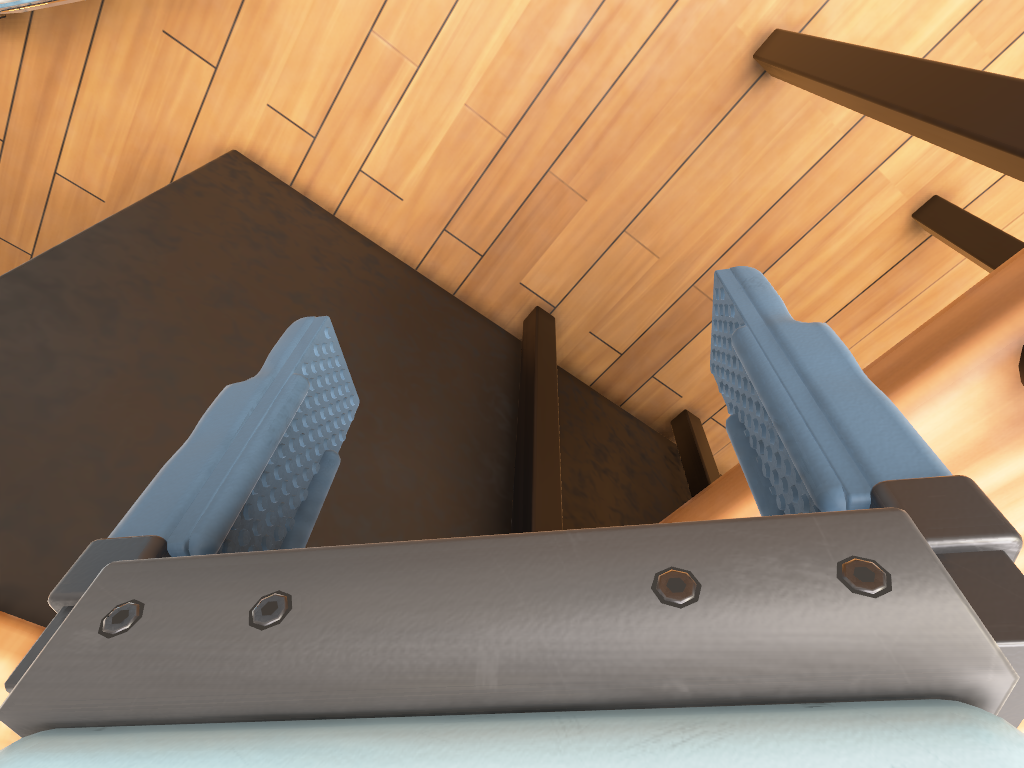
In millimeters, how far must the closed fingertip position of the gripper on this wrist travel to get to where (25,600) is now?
483

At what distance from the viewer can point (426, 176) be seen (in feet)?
3.491

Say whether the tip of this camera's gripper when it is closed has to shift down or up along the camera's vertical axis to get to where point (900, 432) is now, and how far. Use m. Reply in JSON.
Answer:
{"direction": "down", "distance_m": 0.018}

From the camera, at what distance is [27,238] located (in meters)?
1.166

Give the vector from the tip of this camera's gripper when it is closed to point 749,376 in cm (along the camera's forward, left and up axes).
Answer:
(-4.4, -4.1, -1.0)

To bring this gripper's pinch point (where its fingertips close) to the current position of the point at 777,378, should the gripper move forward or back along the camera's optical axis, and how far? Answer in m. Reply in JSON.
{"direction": "back", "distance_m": 0.051}

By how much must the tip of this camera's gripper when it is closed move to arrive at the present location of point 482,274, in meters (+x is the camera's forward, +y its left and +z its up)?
(1.013, 0.061, 0.205)

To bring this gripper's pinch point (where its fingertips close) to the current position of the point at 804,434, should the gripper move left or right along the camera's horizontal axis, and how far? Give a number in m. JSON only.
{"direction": "right", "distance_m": 0.042}

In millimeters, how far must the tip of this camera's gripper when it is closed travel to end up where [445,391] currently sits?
797

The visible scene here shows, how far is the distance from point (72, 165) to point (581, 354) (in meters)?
1.024

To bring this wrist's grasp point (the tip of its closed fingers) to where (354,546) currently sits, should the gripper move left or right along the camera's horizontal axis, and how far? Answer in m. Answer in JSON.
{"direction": "left", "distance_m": 0.021}

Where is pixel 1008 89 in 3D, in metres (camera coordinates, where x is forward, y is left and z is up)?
(0.448, -0.376, 0.223)

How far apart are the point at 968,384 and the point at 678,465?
975mm

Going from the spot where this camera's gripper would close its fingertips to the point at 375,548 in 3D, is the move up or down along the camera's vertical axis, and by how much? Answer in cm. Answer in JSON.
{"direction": "down", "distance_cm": 3.0}

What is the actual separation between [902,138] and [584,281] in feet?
1.905

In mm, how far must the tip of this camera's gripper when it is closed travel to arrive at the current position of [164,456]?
546

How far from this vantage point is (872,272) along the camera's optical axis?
3.705ft

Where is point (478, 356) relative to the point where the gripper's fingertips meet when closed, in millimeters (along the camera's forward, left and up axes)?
(931, 64, 39)

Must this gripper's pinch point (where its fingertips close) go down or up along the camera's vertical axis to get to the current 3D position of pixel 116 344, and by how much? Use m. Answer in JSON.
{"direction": "up", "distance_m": 0.031}

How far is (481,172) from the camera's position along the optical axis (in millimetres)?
1056
